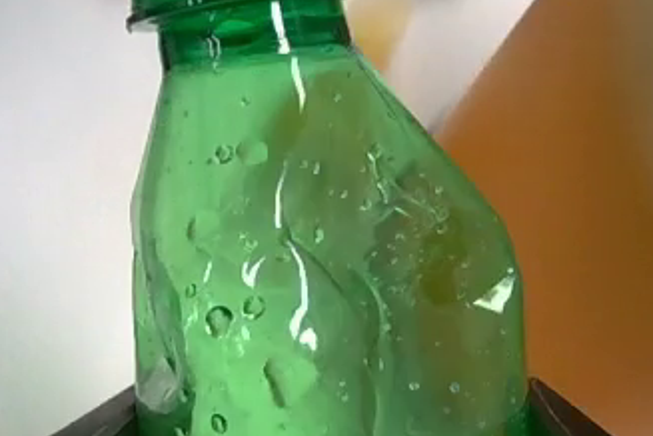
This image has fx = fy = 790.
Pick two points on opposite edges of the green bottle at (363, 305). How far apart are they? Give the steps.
Real size ≈ 5.5 cm
Edge pixels: (134, 321), (522, 295)
Apparent size = sqrt((522 - 134)^2 + (321 - 295)^2) = 389 px
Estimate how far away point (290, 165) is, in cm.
9.6
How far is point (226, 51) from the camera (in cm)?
9.7
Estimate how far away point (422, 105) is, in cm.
43.7
